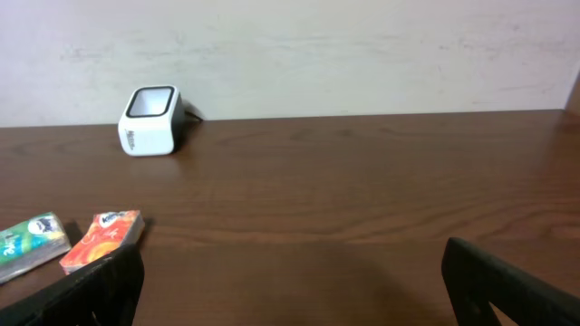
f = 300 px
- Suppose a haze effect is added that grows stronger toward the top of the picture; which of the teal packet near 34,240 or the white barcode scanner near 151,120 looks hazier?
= the white barcode scanner
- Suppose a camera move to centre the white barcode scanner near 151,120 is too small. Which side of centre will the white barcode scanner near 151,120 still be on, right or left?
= left
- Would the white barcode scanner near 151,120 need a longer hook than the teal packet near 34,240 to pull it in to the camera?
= yes
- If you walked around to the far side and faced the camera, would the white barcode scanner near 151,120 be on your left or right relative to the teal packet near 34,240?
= left
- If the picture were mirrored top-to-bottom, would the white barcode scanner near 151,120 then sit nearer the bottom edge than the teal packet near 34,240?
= yes
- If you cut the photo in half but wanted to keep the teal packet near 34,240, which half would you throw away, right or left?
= right
